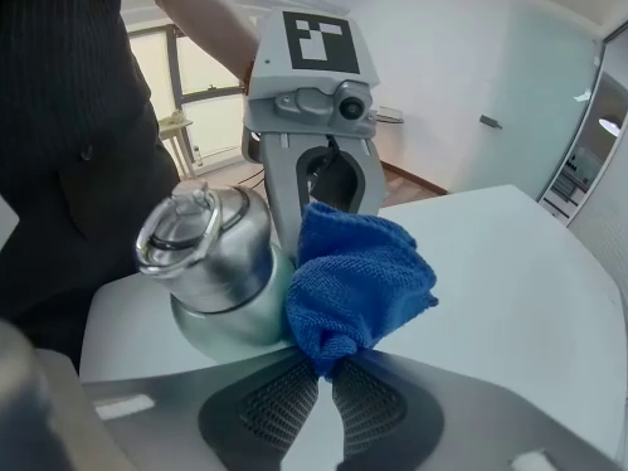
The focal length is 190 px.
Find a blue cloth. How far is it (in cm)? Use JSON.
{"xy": [361, 278], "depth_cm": 9.5}
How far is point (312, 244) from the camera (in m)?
0.10
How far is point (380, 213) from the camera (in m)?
0.32
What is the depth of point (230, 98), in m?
1.93
